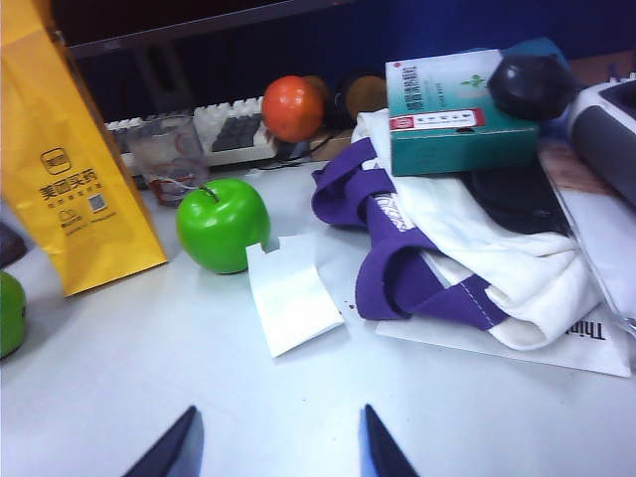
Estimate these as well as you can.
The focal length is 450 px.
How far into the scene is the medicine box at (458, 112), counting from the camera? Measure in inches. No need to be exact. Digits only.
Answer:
14
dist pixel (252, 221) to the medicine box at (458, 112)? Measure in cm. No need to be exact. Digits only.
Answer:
19
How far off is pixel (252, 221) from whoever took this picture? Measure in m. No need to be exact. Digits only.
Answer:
0.38
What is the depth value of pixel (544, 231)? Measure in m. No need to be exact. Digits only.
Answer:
0.31
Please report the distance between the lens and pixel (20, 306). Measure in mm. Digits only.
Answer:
365
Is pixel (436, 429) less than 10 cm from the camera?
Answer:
No
